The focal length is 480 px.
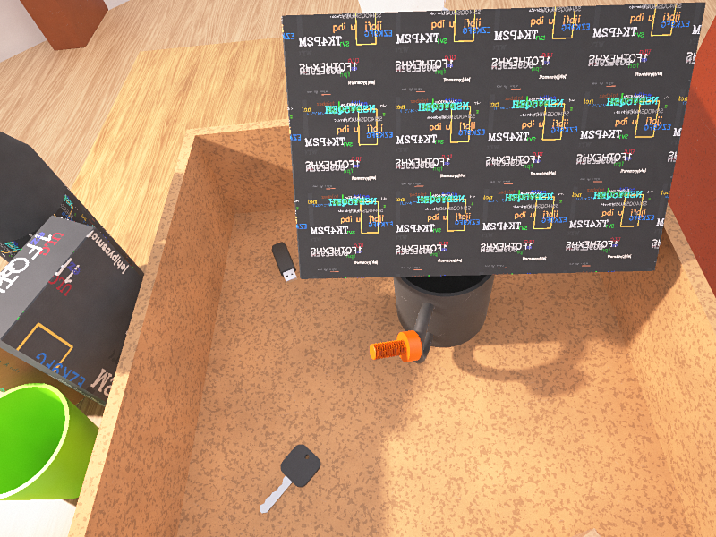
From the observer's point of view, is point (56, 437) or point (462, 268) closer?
point (462, 268)

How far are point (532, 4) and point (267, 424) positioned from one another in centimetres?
226.4

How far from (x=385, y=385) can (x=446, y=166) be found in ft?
0.688

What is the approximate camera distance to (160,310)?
1.229 feet

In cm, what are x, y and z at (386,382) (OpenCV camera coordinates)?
(2.5, 10.1, 42.3)

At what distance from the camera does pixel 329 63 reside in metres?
0.279

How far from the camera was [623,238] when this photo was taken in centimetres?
31.3

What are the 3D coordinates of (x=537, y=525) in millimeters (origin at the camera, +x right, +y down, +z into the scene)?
(131, 188, 348)

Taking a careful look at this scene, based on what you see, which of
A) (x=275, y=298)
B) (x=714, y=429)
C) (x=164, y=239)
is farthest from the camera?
(x=275, y=298)

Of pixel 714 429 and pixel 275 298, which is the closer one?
pixel 714 429

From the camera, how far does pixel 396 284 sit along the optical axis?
0.398 m

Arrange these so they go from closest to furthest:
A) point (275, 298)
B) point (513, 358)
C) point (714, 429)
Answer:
point (714, 429) → point (513, 358) → point (275, 298)

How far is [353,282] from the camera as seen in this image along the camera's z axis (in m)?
0.486

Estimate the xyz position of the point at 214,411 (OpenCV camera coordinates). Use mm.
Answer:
(-129, 128, 427)

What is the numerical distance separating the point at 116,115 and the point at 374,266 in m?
0.579

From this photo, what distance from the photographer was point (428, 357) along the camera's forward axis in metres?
0.431

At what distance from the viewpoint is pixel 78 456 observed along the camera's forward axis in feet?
1.201

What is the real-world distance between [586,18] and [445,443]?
313 millimetres

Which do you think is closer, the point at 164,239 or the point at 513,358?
the point at 164,239

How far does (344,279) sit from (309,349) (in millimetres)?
82

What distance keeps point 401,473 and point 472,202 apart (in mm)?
222

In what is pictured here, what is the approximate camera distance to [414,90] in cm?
28.3

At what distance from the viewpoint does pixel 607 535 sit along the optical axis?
0.340 meters
